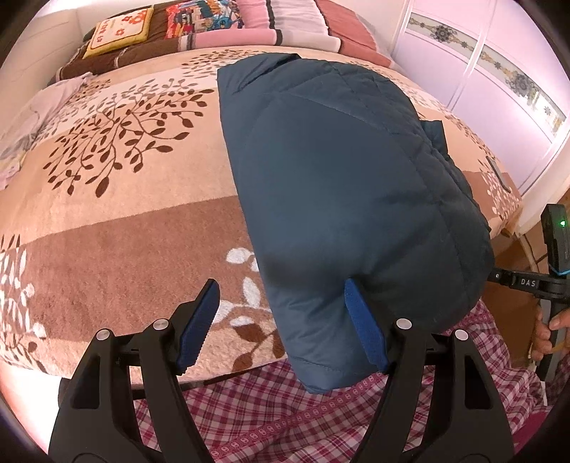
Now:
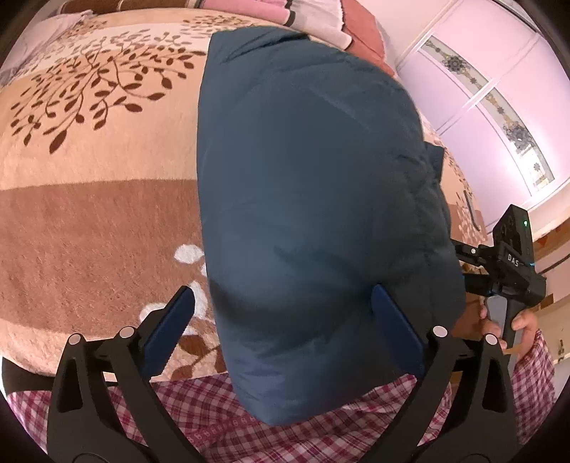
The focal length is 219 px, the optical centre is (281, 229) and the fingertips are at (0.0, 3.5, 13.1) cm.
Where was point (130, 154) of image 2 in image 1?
[171, 185]
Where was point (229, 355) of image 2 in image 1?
[284, 332]
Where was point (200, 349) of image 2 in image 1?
[257, 336]
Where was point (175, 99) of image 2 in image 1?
[198, 134]
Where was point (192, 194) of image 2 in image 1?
[232, 207]
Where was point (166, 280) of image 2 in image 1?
[221, 280]
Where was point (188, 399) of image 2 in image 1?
[252, 399]
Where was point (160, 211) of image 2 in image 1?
[207, 224]
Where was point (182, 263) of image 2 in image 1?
[233, 264]
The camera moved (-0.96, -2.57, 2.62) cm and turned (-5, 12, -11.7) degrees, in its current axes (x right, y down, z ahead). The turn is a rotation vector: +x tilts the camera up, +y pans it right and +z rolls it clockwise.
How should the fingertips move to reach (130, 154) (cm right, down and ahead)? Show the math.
Same point in image 1: (171, 185)
Lens distortion: too large to triangulate
Depth ≈ 16.3 cm
Right of the camera ≈ -14.4 cm
Down from the camera ≈ -7.1 cm
Offset = (right, down, depth) - fingertips = (-14.4, -7.1, 16.3) - (0.0, 3.5, 13.1) = (-14.4, -10.6, 3.2) cm
Between the fingers? no
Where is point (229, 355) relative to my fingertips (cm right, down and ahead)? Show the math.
Same point in image 1: (284, 332)
Lens distortion: too large to triangulate
Depth ≈ 11.4 cm
Right of the camera ≈ -3.1 cm
Down from the camera ≈ 7.7 cm
Offset = (right, down, depth) - fingertips = (-3.1, 7.7, 11.4) - (0.0, 3.5, 13.1) = (-3.1, 4.2, -1.7) cm
Between the fingers? no
